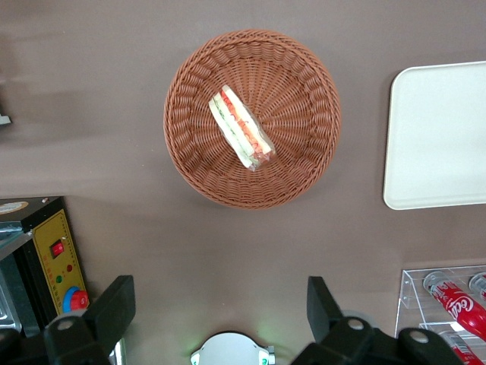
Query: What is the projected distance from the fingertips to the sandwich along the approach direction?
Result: Approximately 30.7 centimetres.
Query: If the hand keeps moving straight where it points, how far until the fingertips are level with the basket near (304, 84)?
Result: Approximately 36.9 centimetres.
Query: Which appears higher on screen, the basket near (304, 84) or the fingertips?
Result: The basket near (304, 84).
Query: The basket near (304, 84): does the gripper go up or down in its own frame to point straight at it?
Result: Up.
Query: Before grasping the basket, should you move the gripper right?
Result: Yes.
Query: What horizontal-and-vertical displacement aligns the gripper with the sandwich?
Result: Right by 0.6 centimetres / up by 9.2 centimetres.
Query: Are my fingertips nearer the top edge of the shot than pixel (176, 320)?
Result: Yes.
